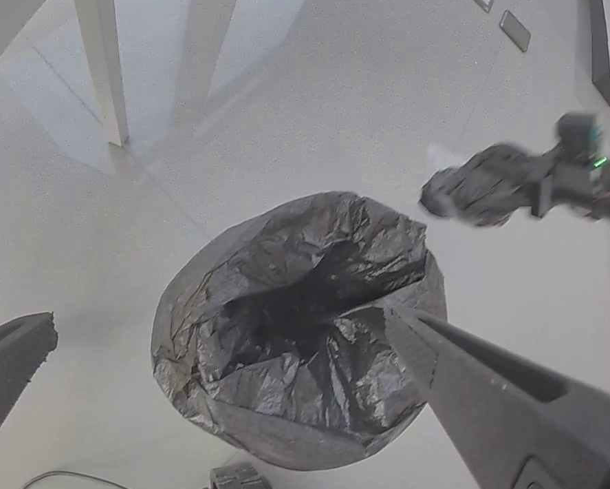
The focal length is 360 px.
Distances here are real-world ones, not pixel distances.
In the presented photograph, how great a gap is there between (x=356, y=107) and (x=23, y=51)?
610 mm

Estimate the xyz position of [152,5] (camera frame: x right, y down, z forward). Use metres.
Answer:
(-0.263, -0.426, 0.500)

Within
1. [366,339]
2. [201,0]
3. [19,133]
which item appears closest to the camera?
[366,339]

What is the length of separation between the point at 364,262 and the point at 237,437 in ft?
0.590

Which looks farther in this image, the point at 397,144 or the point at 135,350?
the point at 397,144

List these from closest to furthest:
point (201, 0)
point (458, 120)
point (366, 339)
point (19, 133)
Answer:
point (366, 339) < point (19, 133) < point (201, 0) < point (458, 120)

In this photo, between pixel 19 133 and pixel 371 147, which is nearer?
pixel 19 133

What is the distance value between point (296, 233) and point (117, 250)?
28.4cm

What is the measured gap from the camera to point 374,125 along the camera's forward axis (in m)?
0.655

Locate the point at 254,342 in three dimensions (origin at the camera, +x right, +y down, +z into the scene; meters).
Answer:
(-0.039, 0.083, 0.302)

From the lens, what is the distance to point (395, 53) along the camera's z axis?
71.5 centimetres

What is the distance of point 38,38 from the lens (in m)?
0.408

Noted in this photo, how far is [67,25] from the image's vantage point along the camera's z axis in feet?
1.418

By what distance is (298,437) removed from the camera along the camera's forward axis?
27.3 cm

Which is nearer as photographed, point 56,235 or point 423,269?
point 423,269

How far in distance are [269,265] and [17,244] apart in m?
0.366

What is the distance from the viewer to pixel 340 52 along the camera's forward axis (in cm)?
65.2

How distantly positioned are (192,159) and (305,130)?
20.4cm

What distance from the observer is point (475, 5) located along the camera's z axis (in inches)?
35.73

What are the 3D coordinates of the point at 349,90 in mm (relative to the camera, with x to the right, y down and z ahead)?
(93, -284, 643)

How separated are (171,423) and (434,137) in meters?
0.683

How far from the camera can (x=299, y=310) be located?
0.347 metres

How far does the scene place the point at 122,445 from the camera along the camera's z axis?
1.395 ft
